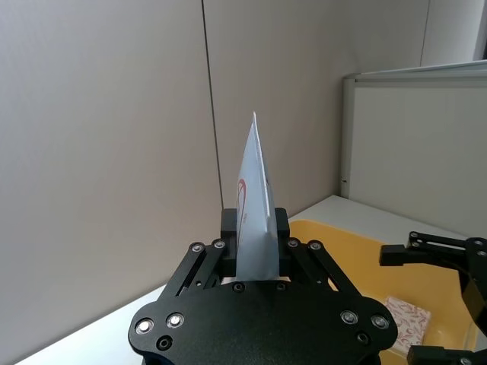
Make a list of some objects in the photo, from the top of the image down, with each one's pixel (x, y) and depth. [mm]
- yellow plastic bin: [435, 290], 452 mm
- pink patterned packet: [412, 321], 436 mm

